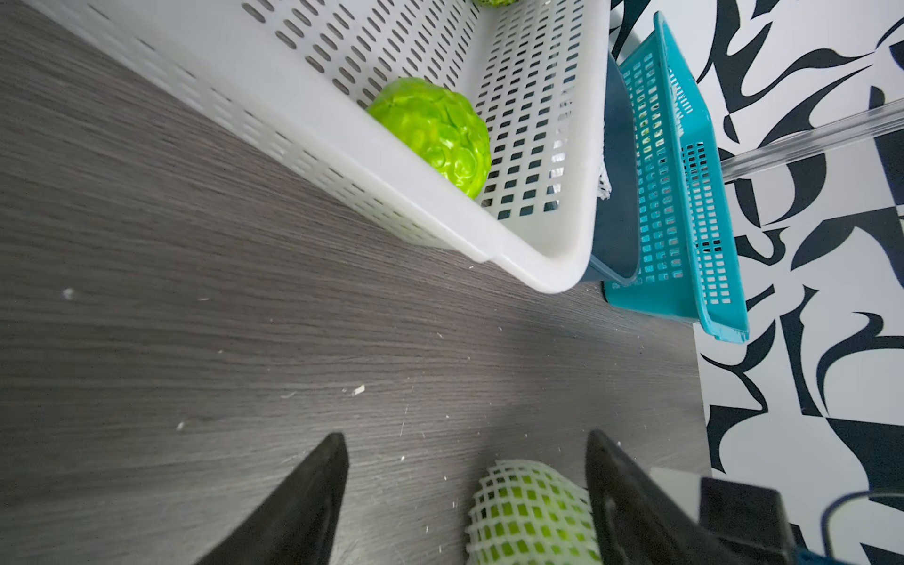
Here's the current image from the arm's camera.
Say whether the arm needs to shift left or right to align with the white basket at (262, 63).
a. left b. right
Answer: a. left
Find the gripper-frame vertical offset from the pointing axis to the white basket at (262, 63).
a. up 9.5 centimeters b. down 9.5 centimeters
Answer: a. up 9.5 centimeters
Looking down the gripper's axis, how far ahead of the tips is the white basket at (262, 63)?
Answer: 1.4 centimeters
